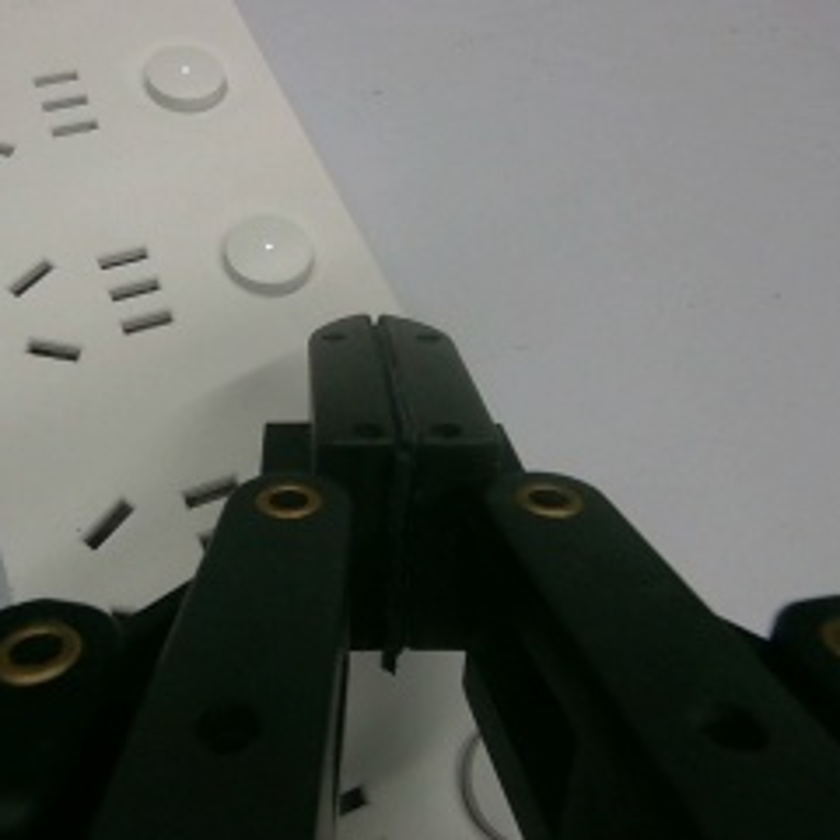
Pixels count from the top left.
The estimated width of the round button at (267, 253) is 1.4cm.
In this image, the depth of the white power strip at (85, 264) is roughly 11.7cm.
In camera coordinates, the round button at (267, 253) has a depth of 12.1cm.
